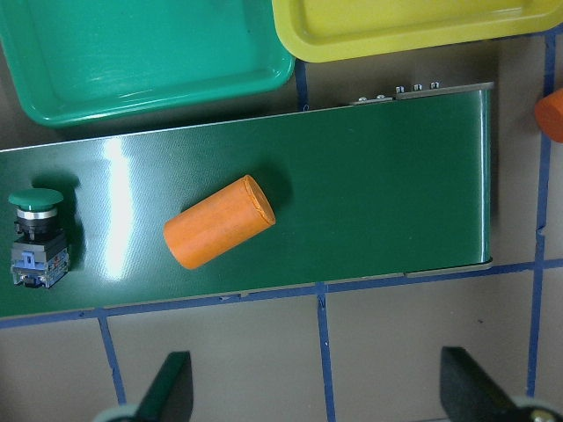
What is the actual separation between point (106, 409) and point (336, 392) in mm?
276

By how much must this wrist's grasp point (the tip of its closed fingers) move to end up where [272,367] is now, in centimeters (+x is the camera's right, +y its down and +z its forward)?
(-2.5, 12.3, 31.3)

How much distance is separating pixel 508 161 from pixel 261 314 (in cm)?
30.3

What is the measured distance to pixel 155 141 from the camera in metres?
0.337

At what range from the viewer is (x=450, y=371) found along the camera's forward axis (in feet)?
0.445

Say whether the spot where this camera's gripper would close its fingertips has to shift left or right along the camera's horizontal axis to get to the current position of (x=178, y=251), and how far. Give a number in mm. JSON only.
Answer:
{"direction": "left", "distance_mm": 96}

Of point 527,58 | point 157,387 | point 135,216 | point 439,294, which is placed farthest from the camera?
point 439,294

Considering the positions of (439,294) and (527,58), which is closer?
(527,58)

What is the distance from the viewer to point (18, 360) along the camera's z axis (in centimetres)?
46.8

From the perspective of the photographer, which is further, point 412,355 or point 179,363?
point 412,355

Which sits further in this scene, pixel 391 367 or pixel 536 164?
pixel 391 367

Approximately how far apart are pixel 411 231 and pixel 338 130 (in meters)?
0.109

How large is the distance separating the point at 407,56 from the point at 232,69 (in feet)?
0.538

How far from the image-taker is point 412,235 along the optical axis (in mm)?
357

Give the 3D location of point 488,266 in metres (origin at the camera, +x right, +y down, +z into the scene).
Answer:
(0.181, 0.049, 0.360)

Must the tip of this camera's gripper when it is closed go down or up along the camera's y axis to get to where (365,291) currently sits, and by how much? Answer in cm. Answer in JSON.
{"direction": "down", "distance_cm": 3.0}

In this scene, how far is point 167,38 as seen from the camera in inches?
14.78

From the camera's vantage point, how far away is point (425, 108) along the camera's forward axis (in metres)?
0.328

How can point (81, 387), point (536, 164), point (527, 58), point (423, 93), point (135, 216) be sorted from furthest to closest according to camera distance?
point (81, 387) → point (536, 164) → point (527, 58) → point (135, 216) → point (423, 93)

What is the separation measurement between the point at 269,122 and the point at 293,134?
2.2 centimetres

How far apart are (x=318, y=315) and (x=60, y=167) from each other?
0.968 feet

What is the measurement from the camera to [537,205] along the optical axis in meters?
0.423

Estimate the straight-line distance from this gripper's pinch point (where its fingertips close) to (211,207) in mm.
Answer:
189

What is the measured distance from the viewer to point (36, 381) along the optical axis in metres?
0.476

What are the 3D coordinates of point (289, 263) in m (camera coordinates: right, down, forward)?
(0.006, 0.047, 0.364)

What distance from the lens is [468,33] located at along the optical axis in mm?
349

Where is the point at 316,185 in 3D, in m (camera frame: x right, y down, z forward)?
(0.028, -0.022, 0.346)
